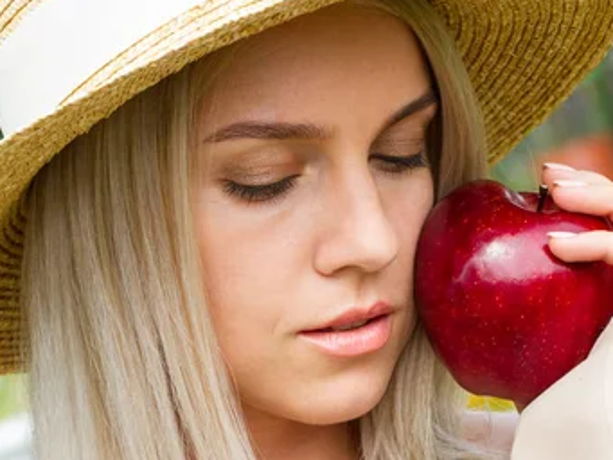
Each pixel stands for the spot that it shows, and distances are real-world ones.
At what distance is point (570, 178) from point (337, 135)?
38 centimetres

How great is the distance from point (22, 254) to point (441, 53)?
2.14ft

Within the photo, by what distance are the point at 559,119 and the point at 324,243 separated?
21.1 feet

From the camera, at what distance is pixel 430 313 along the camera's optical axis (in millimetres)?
1557

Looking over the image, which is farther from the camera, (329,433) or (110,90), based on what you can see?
(329,433)

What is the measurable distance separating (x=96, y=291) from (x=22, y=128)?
0.27 meters

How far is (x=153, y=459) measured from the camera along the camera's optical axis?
154 centimetres

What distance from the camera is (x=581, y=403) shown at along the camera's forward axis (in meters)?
1.39

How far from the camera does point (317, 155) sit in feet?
4.80

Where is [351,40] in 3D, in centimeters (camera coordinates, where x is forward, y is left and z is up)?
(151, -6, 23)

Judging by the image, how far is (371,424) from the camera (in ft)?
5.78

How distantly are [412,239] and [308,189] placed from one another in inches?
7.7

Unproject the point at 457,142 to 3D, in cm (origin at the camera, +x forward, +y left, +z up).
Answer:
(173, -21, 12)

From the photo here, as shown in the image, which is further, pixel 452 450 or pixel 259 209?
pixel 452 450

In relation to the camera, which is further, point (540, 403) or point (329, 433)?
point (329, 433)

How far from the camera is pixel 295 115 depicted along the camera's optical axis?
1.45 meters

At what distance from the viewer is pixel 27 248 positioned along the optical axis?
1.64 meters

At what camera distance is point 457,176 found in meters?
1.76

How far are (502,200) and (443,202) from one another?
76 millimetres

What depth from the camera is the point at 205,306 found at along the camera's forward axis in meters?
1.48

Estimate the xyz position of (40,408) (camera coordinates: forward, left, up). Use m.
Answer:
(1.63, 0.35, -0.23)
